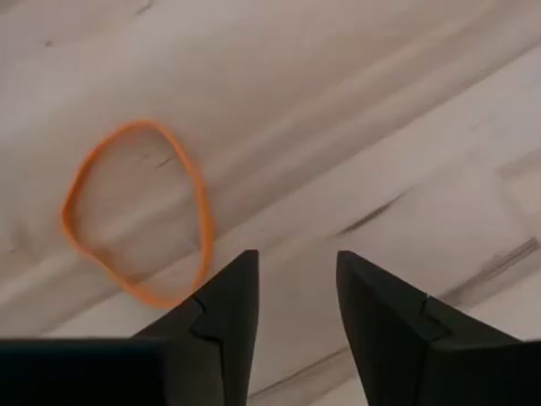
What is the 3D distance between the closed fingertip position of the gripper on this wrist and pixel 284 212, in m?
0.029

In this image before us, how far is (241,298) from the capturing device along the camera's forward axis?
7.6cm

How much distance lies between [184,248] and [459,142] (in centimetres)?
10.8

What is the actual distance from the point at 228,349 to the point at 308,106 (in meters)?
0.095

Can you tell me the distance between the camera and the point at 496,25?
13.6cm

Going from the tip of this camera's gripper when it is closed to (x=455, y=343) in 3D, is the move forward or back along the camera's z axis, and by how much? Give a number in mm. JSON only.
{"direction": "back", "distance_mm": 54}

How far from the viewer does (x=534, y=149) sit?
0.135 m

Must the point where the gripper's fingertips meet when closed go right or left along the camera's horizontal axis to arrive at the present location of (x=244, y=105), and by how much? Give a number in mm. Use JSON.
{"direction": "left", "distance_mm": 19}

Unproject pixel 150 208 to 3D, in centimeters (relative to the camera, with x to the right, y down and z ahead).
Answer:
(-4.4, 0.2, 13.3)

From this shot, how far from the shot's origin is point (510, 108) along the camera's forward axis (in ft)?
0.443

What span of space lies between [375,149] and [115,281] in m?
0.107

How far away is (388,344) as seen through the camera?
7.1 centimetres

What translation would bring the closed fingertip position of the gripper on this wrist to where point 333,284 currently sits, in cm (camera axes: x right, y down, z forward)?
(1.4, 1.0, 2.3)

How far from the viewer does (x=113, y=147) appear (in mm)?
133

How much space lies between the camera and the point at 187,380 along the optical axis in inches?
1.73

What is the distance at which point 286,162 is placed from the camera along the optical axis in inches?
5.28

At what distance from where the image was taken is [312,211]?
13.4 cm

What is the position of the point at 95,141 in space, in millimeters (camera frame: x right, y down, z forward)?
(-65, -23, 134)

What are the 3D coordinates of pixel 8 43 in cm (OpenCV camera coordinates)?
(-9.8, -6.0, 13.4)

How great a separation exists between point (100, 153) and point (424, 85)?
0.400 ft

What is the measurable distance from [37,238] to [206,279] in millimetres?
64
